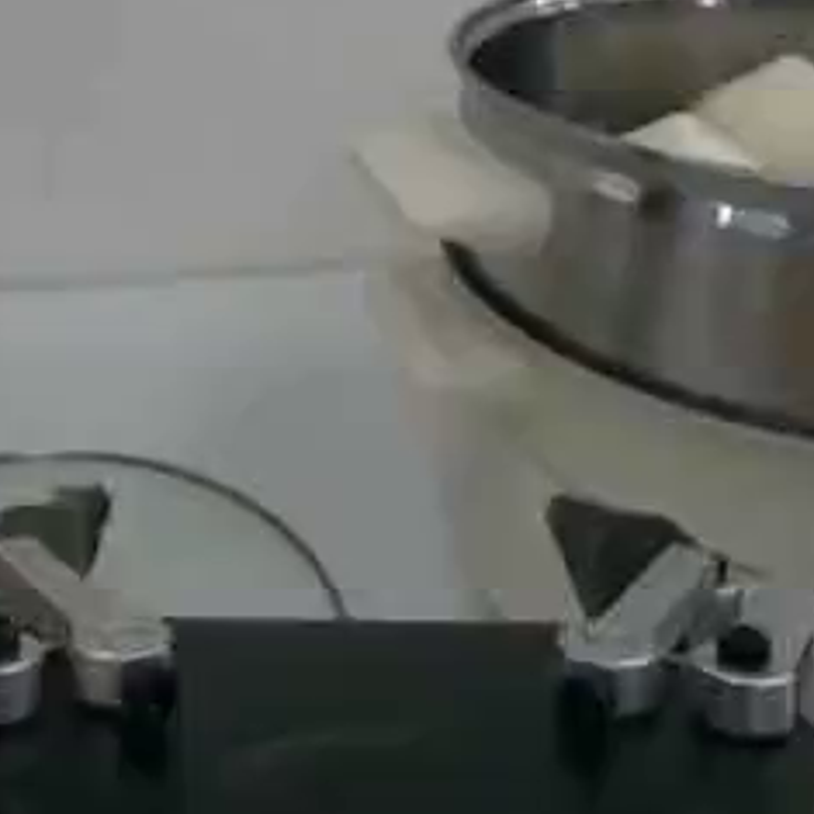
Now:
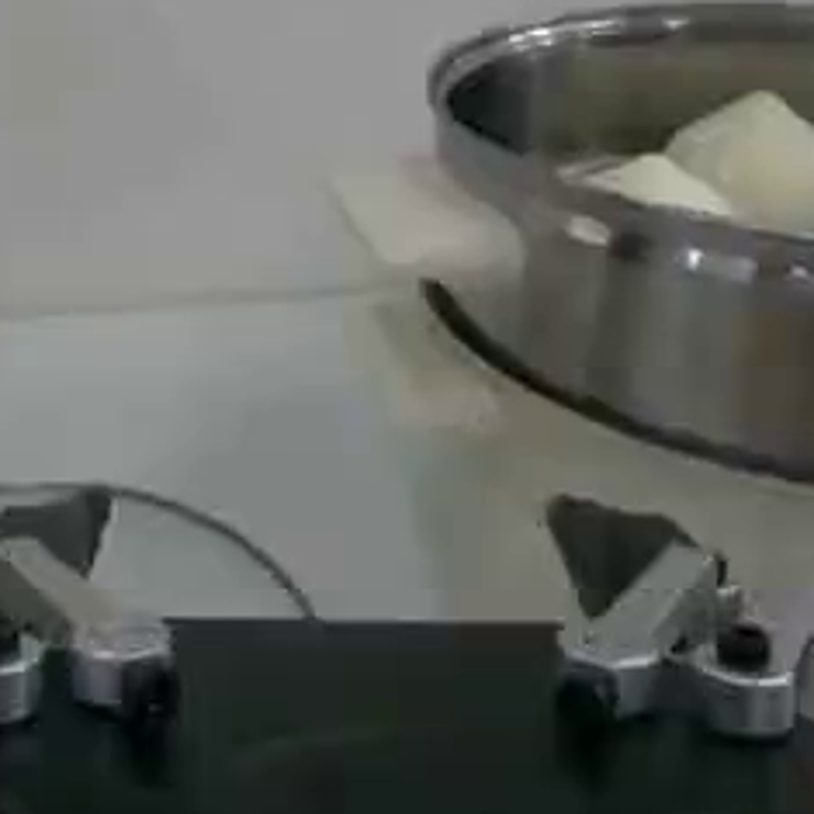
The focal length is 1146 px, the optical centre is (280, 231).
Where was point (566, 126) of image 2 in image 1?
[591, 87]
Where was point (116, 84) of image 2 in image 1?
[130, 51]
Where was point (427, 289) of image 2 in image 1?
[449, 250]
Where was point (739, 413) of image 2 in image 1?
[771, 375]
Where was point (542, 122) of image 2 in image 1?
[566, 83]
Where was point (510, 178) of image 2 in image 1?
[536, 136]
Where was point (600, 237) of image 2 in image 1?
[628, 194]
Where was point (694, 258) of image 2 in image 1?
[724, 214]
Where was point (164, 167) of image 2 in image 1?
[179, 136]
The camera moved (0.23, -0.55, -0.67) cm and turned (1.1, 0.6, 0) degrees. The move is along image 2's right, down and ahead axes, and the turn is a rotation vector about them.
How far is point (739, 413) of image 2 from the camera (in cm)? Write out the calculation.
Same point in image 1: (771, 375)
Lens distortion: small
Without the rotation = (771, 375) rotated by (-1.1, -0.6, 0) degrees = (758, 397)
Disparity in x = 758 - 739 = 19 px
Pixels from centre = 758 - 280 = 478 px
Depth = (focal length * move right - pixels from centre * move ahead) / disparity = (1146 * 0.23 - 478 * (-0.67)) / 19 = (263.58 - (-320.26)) / 19 = 583.84 / 19 = 30.7 cm
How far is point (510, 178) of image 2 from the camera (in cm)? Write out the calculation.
Same point in image 1: (536, 136)
Lens distortion: small
Without the rotation = (536, 136) rotated by (-1.1, -0.6, 0) degrees = (523, 158)
Disparity in y = 158 - 178 = -20 px
Pixels from centre = 158 - 231 = -73 px
Depth = (focal length * move down - pixels from centre * move ahead) / disparity = (1146 * (-0.55) - (-73) * (-0.67)) / (-20) = (-630.3 - 48.91) / (-20) = -679.21 / (-20) = 34.0 cm
